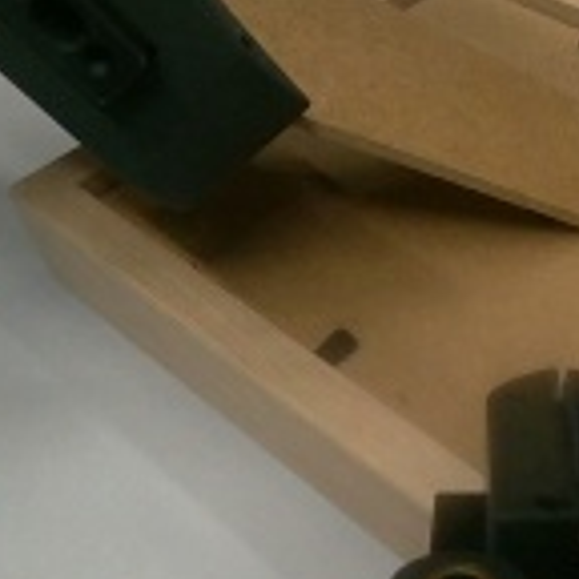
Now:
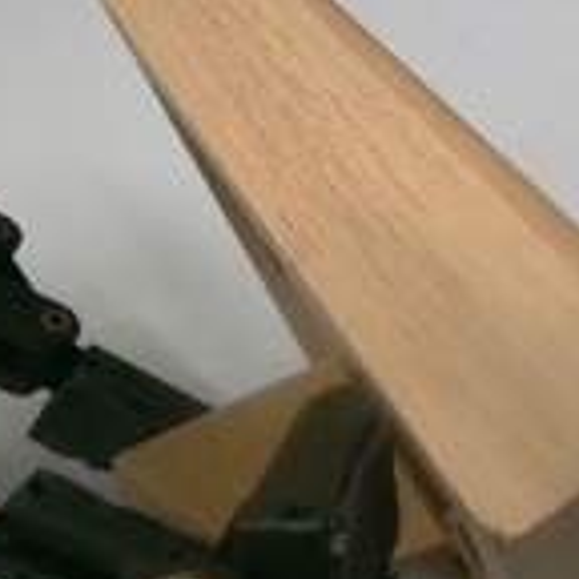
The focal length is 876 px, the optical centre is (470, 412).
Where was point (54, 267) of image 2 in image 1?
out of view
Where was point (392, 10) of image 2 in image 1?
out of view
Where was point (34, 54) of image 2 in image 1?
out of view
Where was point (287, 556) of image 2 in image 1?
on the gripper
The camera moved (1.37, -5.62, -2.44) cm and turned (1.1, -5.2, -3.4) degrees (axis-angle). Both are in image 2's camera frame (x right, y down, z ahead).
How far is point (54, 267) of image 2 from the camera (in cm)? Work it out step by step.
In image 1: out of view, so can't triangulate
Depth by eye ≈ 27.4 cm
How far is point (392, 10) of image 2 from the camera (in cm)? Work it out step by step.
In image 1: out of view, so can't triangulate
Depth by eye ≈ 35.9 cm
